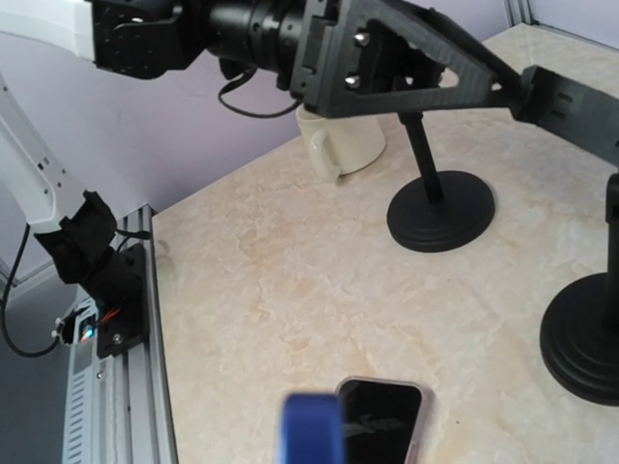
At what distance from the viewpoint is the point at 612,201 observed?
0.812 ft

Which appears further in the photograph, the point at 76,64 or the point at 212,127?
the point at 212,127

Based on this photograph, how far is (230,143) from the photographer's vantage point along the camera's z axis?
31.32 inches

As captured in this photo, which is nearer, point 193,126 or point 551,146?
point 551,146

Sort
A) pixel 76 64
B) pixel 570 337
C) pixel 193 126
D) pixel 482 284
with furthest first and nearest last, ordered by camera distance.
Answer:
1. pixel 193 126
2. pixel 76 64
3. pixel 482 284
4. pixel 570 337

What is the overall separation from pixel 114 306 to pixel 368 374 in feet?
1.14

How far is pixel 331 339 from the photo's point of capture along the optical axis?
0.44 m

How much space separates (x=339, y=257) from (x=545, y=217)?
0.695 ft

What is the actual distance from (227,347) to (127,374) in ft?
0.43

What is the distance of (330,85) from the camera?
0.23 m

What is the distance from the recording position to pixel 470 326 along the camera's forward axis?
394 mm

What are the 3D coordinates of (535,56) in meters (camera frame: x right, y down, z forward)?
(0.345, -0.263, 0.675)

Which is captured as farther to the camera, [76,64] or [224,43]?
[76,64]

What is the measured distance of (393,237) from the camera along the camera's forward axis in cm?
51.0

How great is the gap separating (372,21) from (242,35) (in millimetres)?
110

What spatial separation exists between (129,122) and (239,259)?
312 mm

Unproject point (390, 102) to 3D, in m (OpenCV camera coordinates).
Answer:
(0.040, -0.061, 0.225)

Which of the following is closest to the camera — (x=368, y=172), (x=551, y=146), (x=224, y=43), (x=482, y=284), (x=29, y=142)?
(x=224, y=43)

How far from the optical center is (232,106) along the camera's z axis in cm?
74.9

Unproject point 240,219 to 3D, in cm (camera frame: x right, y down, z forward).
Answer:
(-8.6, -1.7, 65.6)

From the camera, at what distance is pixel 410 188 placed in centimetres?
53.4

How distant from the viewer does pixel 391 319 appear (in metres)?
0.43

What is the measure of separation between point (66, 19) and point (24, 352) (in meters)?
0.47
